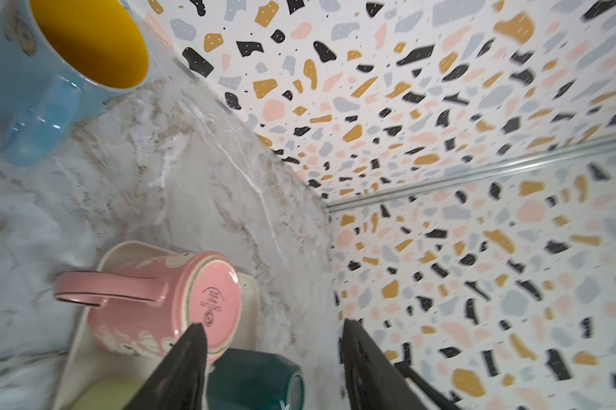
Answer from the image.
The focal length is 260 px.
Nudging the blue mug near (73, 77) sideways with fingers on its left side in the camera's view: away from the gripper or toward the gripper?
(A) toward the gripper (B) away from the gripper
(A)
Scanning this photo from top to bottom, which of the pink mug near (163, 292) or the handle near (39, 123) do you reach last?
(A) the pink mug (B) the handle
(A)
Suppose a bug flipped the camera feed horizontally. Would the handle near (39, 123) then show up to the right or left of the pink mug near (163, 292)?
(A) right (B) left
(A)
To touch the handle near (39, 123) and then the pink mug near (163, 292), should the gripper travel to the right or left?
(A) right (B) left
(A)
